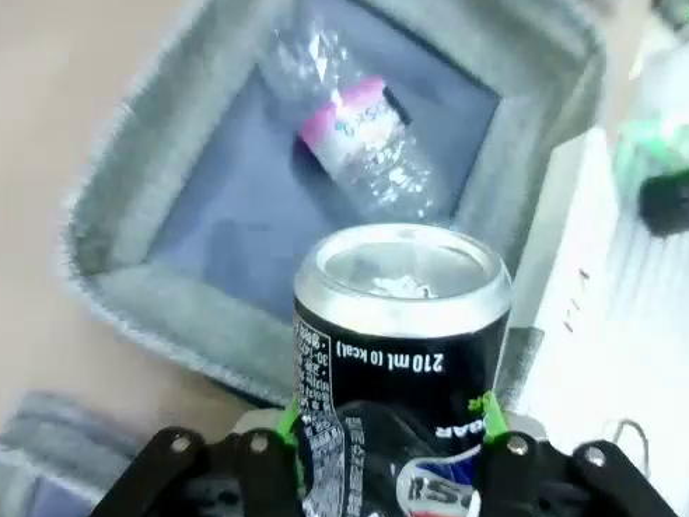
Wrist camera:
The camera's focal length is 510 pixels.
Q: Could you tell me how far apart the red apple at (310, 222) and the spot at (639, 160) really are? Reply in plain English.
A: I can't answer that: there isn't a red apple in the photo.
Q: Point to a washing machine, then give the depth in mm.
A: There isn't a washing machine in this view.
Q: What is the distance between the camera and the spot at (628, 391)? Reply in plain English.
A: The distance between the camera and the spot at (628, 391) comes out to 530mm.
Q: Locate a can and estimate the distance from the camera (mm).
A: (395, 322), 104mm
